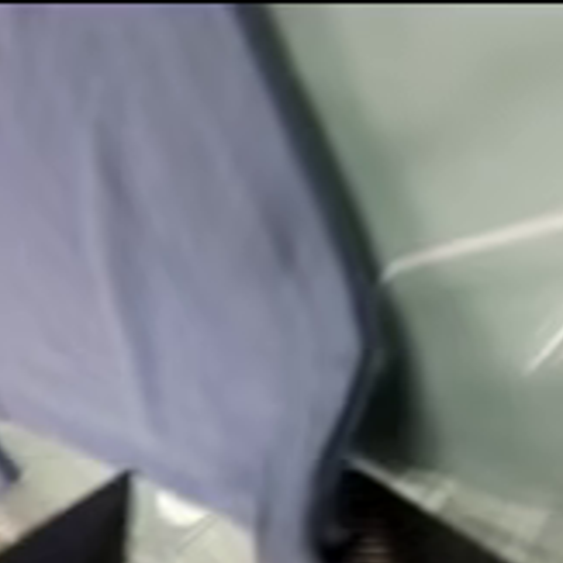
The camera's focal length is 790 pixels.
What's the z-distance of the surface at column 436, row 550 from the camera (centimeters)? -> 14.3cm from the camera.
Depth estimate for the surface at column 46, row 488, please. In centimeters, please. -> Looks like 42.3cm.
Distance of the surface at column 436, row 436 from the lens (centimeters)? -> I'd estimate 16.7cm.
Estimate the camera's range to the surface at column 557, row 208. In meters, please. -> The camera is 0.118m from the surface at column 557, row 208.
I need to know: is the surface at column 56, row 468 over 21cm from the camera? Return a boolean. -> true
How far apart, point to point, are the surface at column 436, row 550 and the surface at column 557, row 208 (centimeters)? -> Looks like 6.5cm.
